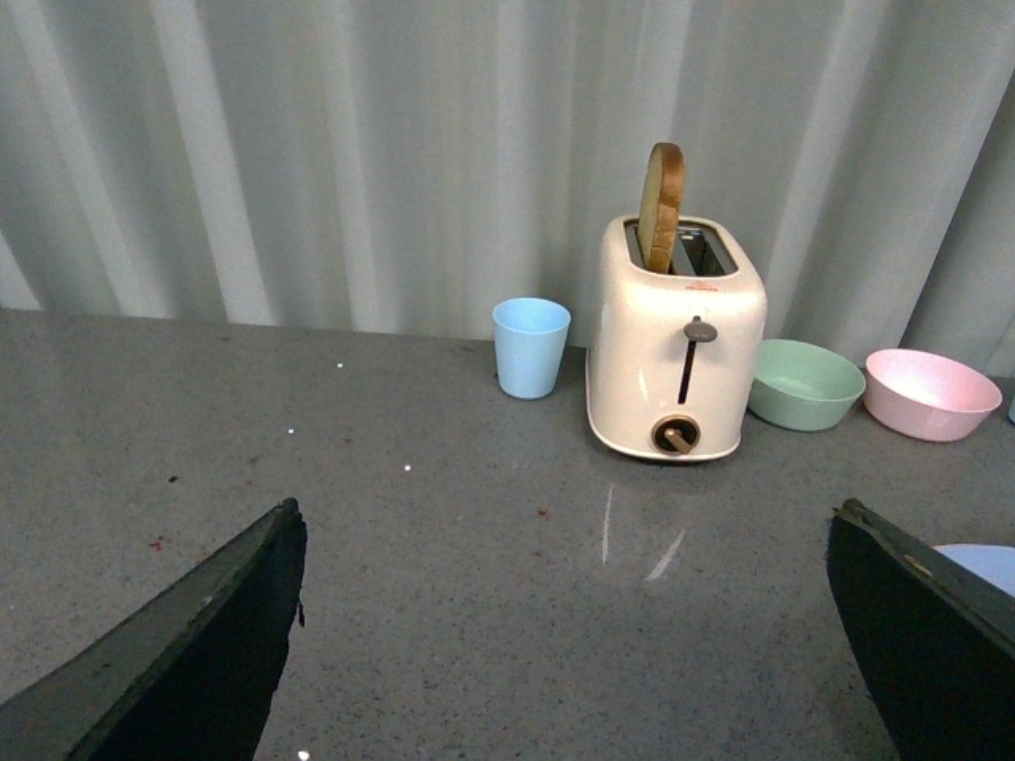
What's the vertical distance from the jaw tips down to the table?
28.0cm
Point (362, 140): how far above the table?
22.7cm
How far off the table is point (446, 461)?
0.0cm
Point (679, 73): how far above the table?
30.0cm
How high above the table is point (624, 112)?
26.2cm
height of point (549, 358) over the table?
5.0cm
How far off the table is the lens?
35.1cm
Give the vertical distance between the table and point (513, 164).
20.9cm
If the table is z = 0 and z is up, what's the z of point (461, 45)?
31.5cm
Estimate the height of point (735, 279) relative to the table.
16.7cm
